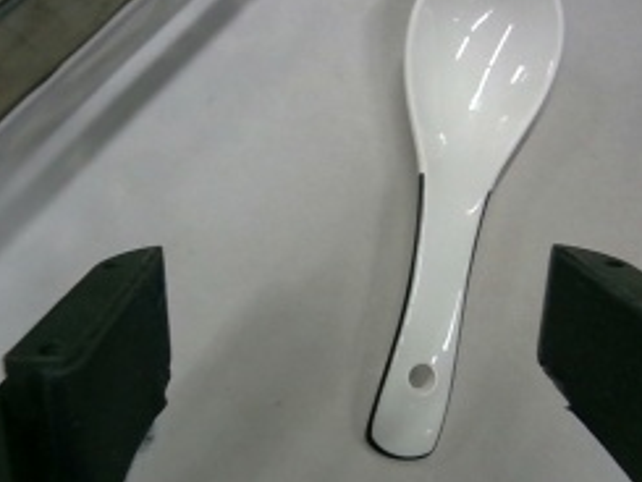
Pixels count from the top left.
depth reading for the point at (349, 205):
154 mm.
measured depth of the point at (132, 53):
157 mm.
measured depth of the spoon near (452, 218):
153 mm.
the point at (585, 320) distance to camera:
88 mm.
